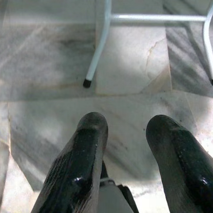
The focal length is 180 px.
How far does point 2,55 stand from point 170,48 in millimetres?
666

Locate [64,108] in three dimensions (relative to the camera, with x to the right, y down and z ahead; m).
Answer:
(-0.151, 0.007, 0.671)

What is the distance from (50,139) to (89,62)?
12.75 inches

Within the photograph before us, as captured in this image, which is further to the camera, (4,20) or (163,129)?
(4,20)

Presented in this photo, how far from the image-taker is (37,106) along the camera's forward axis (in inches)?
26.47

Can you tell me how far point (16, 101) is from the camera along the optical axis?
67.6 cm

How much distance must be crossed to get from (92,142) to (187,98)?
697 millimetres

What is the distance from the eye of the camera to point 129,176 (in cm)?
62.3

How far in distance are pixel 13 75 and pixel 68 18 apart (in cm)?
32.1

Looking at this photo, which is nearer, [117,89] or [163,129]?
[163,129]

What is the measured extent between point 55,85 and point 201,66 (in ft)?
1.91

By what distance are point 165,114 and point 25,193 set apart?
0.57 m

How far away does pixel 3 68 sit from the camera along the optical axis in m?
0.70

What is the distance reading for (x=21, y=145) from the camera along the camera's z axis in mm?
648

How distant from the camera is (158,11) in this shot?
0.75 m

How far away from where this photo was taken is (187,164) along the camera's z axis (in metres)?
0.06

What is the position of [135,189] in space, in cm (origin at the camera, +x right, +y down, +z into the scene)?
(10.0, 28.9, 61.6)

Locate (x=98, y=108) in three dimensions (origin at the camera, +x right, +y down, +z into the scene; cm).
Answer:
(-2.9, 1.0, 66.9)

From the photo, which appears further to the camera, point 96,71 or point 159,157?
point 96,71

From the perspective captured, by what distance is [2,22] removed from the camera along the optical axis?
2.443ft

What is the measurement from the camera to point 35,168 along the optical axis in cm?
63.3
